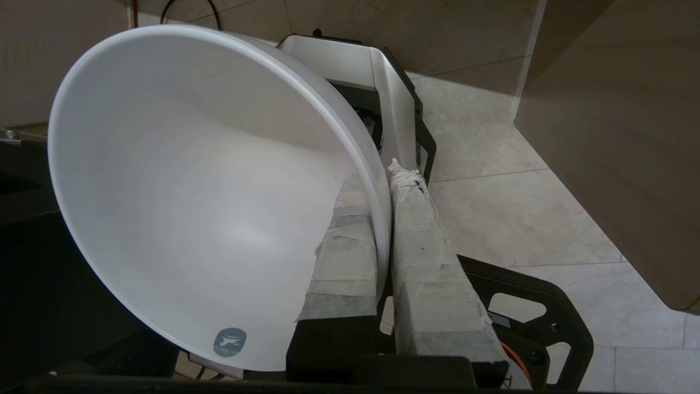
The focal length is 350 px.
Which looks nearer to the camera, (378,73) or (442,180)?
(378,73)

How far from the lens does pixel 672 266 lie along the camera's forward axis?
0.910ft

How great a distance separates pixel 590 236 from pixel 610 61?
32.69 inches

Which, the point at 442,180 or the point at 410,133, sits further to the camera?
the point at 442,180

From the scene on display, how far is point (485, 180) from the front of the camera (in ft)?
3.725

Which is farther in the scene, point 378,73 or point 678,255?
point 378,73

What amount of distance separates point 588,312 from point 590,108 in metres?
1.000

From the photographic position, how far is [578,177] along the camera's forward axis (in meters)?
0.494

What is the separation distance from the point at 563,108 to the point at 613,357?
1106mm

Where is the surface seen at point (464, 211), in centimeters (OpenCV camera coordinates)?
(37.7, 4.4, 119.2)

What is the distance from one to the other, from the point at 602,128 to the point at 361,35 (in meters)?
0.800

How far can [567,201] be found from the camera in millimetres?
1093

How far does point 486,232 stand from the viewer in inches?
47.11

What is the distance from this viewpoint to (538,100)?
794 millimetres

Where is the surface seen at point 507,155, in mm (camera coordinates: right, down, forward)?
(482, -132, 1091)

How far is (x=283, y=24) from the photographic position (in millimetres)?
1125

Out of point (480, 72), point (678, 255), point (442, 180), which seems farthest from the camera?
point (442, 180)

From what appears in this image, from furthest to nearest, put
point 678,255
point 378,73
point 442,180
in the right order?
point 442,180, point 378,73, point 678,255

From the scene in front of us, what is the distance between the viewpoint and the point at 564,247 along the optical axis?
1.148 m

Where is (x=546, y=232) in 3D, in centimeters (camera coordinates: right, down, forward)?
(63.3, 11.0, 114.5)

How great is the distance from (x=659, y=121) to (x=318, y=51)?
0.732 metres

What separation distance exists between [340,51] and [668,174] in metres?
0.732

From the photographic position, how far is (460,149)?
1121 millimetres
